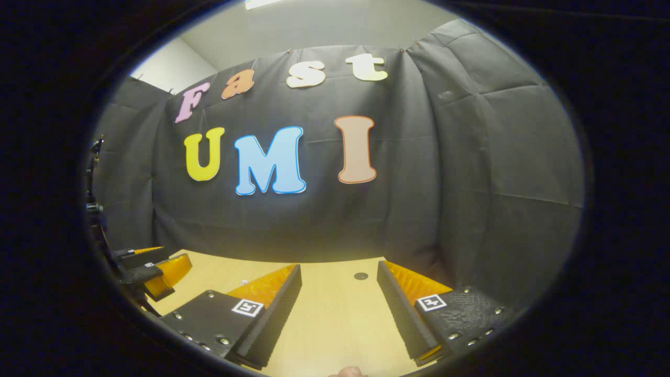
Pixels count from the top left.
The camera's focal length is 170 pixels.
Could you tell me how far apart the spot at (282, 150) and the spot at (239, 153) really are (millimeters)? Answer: roughly 223 mm
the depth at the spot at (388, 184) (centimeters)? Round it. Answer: roughly 67 cm
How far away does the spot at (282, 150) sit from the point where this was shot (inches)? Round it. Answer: roughly 26 in
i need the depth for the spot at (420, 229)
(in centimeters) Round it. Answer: roughly 67 cm
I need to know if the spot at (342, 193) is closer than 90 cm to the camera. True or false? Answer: true
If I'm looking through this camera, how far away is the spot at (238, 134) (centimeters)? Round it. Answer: roughly 67 cm
